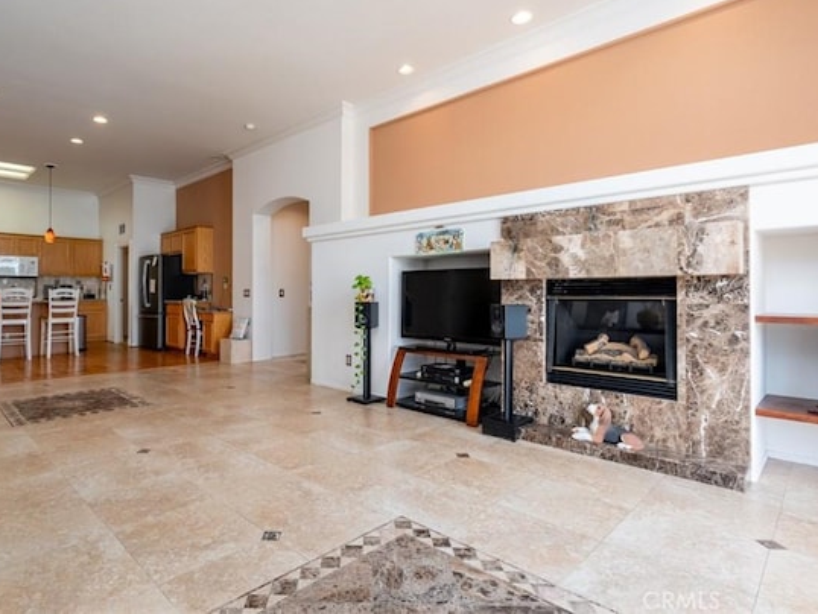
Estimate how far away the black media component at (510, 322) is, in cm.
374.8
